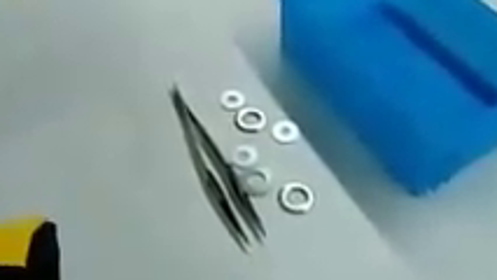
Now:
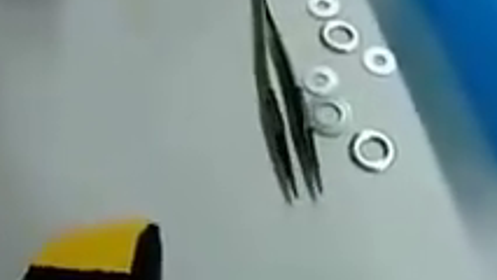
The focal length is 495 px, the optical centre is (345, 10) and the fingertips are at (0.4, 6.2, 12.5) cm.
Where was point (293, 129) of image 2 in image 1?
[233, 197]
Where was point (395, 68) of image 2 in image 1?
[298, 134]
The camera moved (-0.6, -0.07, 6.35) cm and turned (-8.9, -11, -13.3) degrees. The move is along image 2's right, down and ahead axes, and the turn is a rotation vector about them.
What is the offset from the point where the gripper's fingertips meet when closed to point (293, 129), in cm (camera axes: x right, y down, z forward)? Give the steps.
Match in image 1: (233, 197)
Lens distortion: too large to triangulate
Depth by eye ≈ 20.3 cm
Right of the camera = (x − centre x) × depth / focal length = (293 − 345) × 20.3 / 495 = -2.1 cm
Down from the camera = (y − centre y) × depth / focal length = (129 − 10) × 20.3 / 495 = 4.9 cm
Offset = (right, down, depth) − fingertips = (-2.1, 4.9, 20.3) − (0.4, 6.2, 12.5) = (-2.5, -1.3, 7.8) cm
Between the fingers? no
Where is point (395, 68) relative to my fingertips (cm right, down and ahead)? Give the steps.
Match in image 1: (298, 134)
Lens distortion: too large to triangulate
Depth by eye ≈ 23.6 cm
Right of the camera = (x − centre x) × depth / focal length = (395 − 345) × 23.6 / 495 = 2.4 cm
Down from the camera = (y − centre y) × depth / focal length = (68 − 10) × 23.6 / 495 = 2.8 cm
Offset = (right, down, depth) − fingertips = (2.4, 2.8, 23.6) − (0.4, 6.2, 12.5) = (2.0, -3.4, 11.1) cm
Between the fingers? no
